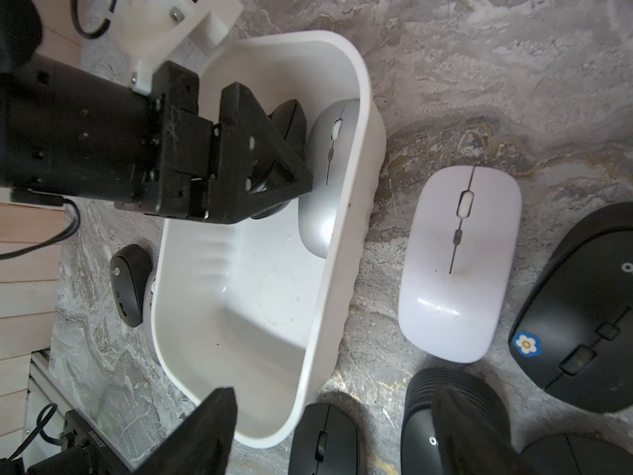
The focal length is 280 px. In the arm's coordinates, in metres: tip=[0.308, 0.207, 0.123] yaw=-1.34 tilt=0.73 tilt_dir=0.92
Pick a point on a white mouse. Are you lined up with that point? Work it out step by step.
White mouse: pixel (459, 261)
Spot straight below the gripper: (412, 338)
Gap right in the picture ~ 0.030 m
Gap up in the picture ~ 0.046 m
Picture right, in the arm's axes = (cos(yaw), sin(yaw)) = (cos(-1.34), sin(-1.34)) = (0.229, -0.973)
Picture up, in the arm's axes = (-sin(yaw), cos(yaw)) = (0.973, 0.229)
Move = gap right * picture right + gap up * picture up = 0.030 * (0.229, -0.973) + 0.046 * (0.973, 0.229) = (0.052, -0.019) m
Goal = tip + move = (0.308, 0.207) + (0.052, -0.019) = (0.360, 0.188) m
Length of the move = sqrt(0.052**2 + (-0.019)**2) = 0.055 m
Lined up (within 0.02 m)? 0.055 >= 0.02, so no
